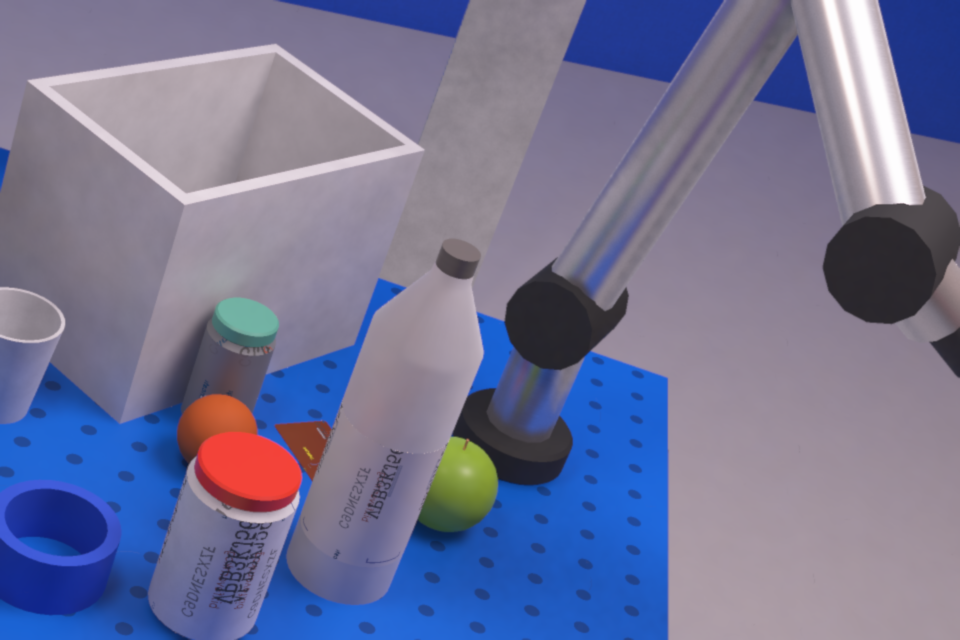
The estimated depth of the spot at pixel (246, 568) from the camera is 137 centimeters.
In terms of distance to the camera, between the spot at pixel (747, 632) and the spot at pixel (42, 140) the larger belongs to the spot at pixel (747, 632).
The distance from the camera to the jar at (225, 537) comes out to 135 centimeters.
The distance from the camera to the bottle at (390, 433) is 141 centimeters.
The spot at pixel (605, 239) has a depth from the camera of 161 centimeters.
